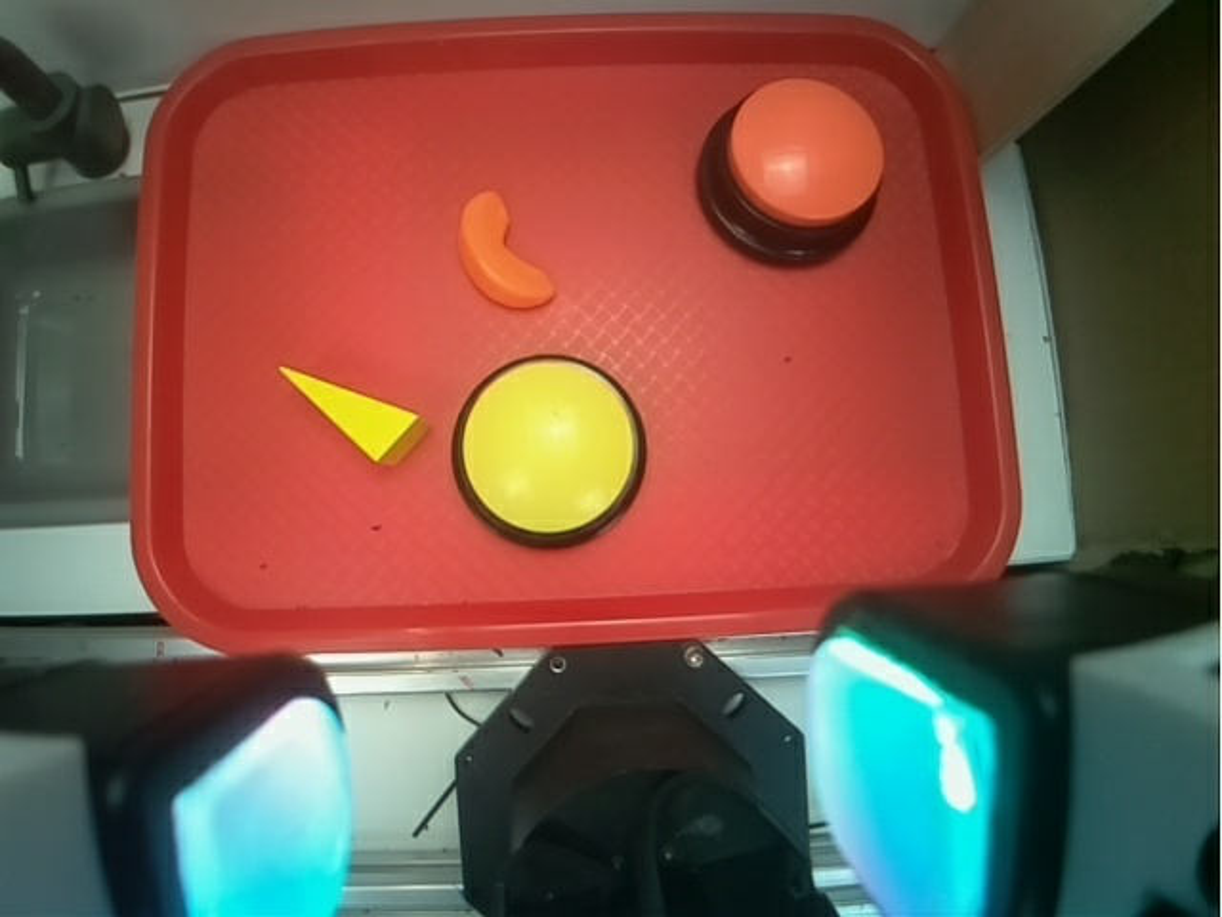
In the picture, is moving to the red tray at (800, 497) from the centre a move towards or away from the left edge? Away from.
Does the right half of the photo contain more or less of the orange-domed button at (797, 165) than the left half? More.
If you index the photo as a matrix with rows counted from the top, does the orange-domed button at (797, 165) sit in an earlier row than the yellow button at (550, 451)? Yes.
